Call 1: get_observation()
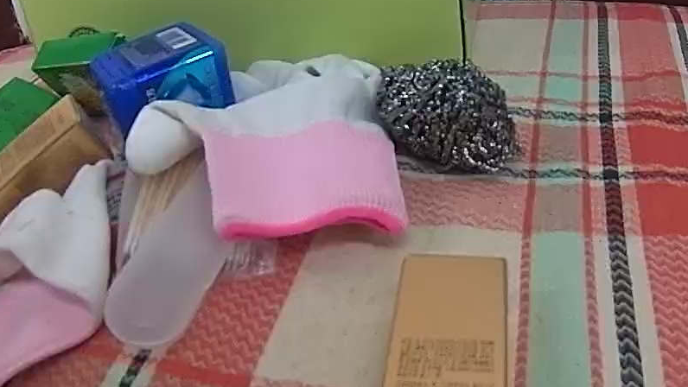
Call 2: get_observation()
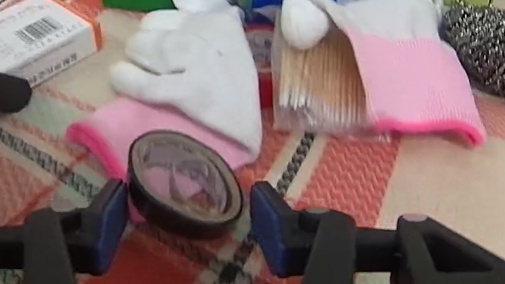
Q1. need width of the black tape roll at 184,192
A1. Around 3.8cm

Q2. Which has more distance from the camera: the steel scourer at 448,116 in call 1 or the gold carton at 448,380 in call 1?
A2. The steel scourer

